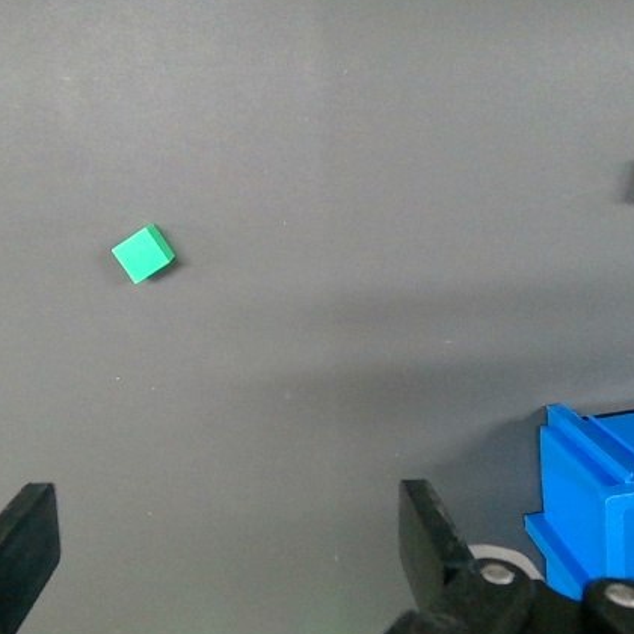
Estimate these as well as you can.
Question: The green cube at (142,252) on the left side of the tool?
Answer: Yep.

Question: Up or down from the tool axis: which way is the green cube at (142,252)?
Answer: Up.

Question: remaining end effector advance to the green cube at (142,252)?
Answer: 0.333 m.

